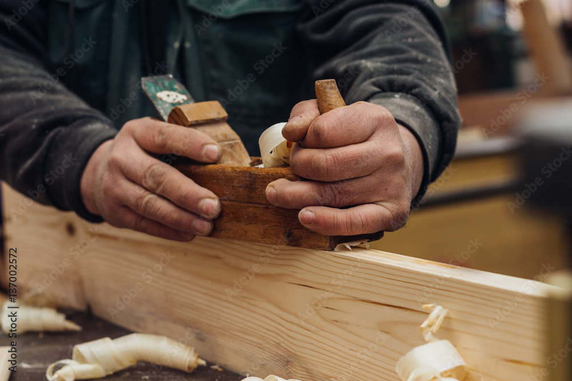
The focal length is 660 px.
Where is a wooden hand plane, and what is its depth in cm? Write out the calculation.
Pixel: (242, 171)
Endpoints: (155, 76), (326, 250)
Span in pixels = √((326 - 155)² + (250 - 76)²) = 244 px
Physical span ≈ 19.6 cm
Depth = focal length · physical span / span in pixels = 660 · 19.6 / 244 = 53.0 cm
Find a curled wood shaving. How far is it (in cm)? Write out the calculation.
Pixel: (274, 146)
Endpoints: (273, 125), (275, 166)
Span in pixels = √((275 - 273)² + (166 - 125)²) = 41 px
Physical span ≈ 3.3 cm
Depth = focal length · physical span / span in pixels = 660 · 3.3 / 41 = 53.1 cm
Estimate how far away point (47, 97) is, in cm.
66.4
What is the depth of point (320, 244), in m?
0.495
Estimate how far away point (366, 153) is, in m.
0.475
